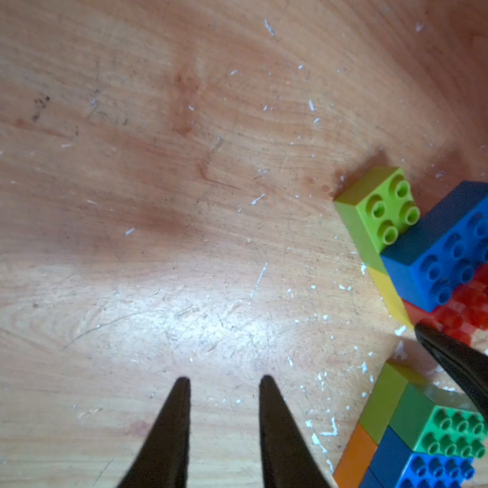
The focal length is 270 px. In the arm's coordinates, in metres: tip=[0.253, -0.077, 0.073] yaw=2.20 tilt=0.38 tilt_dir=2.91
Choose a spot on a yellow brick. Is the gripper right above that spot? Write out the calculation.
Yellow brick: at (387, 291)
Going straight down, the gripper lands at: (192, 311)
Gap right in the image ~ 0.120 m
Gap up in the image ~ 0.000 m
Image right, in the arm's axes = (cos(yaw), sin(yaw)) = (cos(2.20), sin(2.20)) = (-0.589, 0.808)
Image up, in the arm's axes = (-sin(yaw), cos(yaw)) = (-0.808, -0.589)
Move = gap right * image right + gap up * image up = 0.120 * (-0.589, 0.808) + 0.000 * (-0.808, -0.589) = (-0.071, 0.097) m
New position = tip + move = (0.253, -0.077) + (-0.071, 0.097) = (0.182, 0.020) m
Length of the move = sqrt((-0.071)**2 + 0.097**2) = 0.120 m
Lined up (within 0.02 m)? 0.120 >= 0.02, so no
